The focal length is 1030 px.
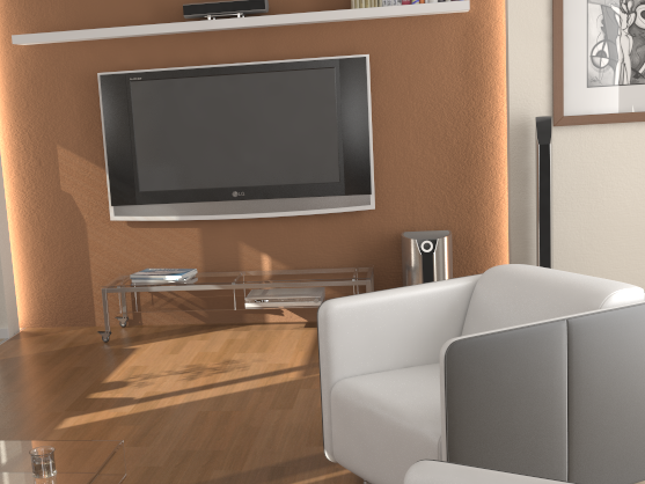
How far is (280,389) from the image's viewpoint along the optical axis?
15.9 feet

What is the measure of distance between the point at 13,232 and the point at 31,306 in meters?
0.48

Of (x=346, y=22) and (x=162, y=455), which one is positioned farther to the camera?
(x=346, y=22)

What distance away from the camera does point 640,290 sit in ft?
11.4

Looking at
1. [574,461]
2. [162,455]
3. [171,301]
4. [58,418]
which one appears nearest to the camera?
[574,461]

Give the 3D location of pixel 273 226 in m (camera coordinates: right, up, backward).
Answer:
(-0.29, 0.09, -6.16)

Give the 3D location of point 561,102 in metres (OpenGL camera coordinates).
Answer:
(1.27, 0.74, -5.64)

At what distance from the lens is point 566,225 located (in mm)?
5769

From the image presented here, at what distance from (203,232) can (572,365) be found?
131 inches

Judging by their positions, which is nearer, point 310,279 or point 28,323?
point 310,279

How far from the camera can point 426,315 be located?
383 centimetres

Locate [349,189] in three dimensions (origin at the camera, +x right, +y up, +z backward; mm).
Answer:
(151, 303, -5994)

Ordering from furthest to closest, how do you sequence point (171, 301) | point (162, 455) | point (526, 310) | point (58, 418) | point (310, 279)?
1. point (171, 301)
2. point (310, 279)
3. point (58, 418)
4. point (162, 455)
5. point (526, 310)

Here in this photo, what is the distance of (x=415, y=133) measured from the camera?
6007 millimetres

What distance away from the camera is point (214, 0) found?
5987 mm

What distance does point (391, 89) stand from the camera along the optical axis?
235 inches

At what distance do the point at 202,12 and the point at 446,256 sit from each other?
6.39ft

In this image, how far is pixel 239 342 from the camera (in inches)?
228

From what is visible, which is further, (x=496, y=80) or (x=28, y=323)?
(x=28, y=323)

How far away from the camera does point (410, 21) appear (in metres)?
5.91

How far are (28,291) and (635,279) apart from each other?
361 cm

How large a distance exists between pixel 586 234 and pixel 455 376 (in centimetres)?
296

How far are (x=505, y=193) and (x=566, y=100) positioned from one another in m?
0.65
